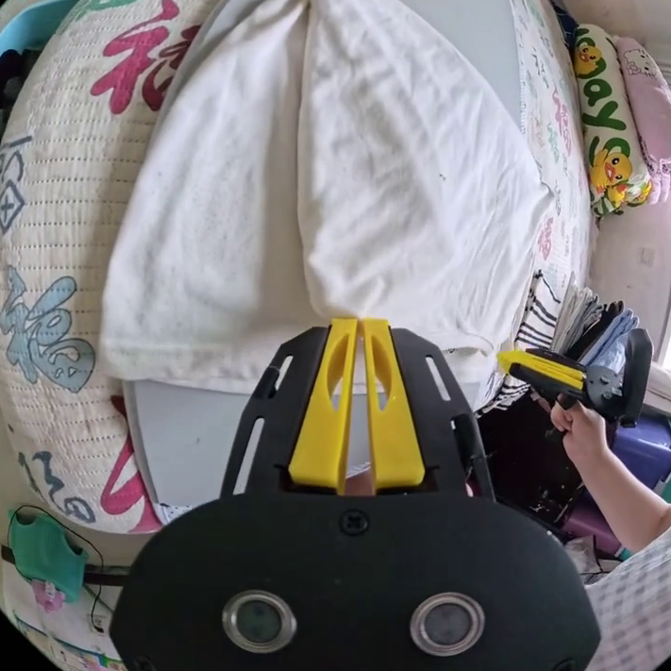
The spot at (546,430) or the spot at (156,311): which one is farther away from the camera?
the spot at (546,430)

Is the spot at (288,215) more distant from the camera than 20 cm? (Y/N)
N

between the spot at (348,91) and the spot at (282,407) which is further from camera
the spot at (348,91)

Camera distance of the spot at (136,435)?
13.8 cm

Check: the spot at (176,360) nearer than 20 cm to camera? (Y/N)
Y

